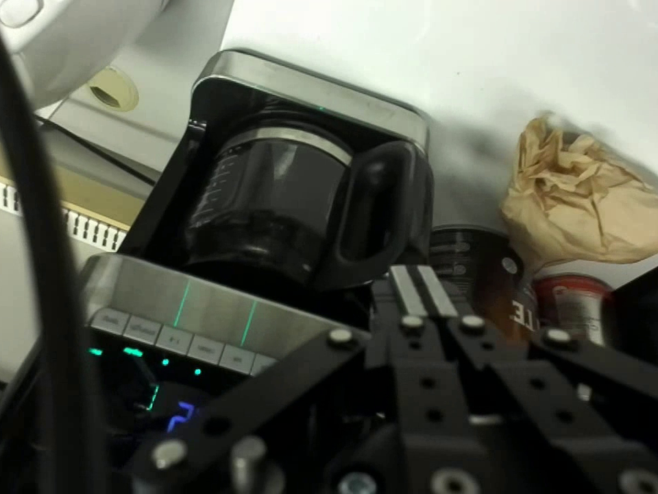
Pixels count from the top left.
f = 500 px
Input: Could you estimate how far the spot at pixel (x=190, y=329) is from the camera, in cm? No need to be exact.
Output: Roughly 26 centimetres from the viewpoint.
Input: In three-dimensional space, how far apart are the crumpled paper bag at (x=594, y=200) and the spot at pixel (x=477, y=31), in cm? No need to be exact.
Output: The distance is about 16 centimetres.
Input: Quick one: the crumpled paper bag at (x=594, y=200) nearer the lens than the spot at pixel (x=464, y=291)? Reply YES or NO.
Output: YES
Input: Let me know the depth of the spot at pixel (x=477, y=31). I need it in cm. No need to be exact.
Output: The depth is 38 centimetres.
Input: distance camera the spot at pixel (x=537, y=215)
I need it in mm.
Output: Depth: 414 millimetres.
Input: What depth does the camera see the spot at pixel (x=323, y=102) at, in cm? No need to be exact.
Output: Its depth is about 41 centimetres.
